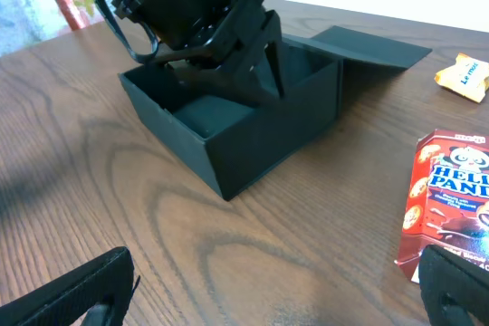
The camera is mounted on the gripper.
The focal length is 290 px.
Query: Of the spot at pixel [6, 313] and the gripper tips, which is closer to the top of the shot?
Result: the gripper tips
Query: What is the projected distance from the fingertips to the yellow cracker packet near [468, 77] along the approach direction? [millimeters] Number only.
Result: 307
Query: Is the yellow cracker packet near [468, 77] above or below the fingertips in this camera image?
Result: above
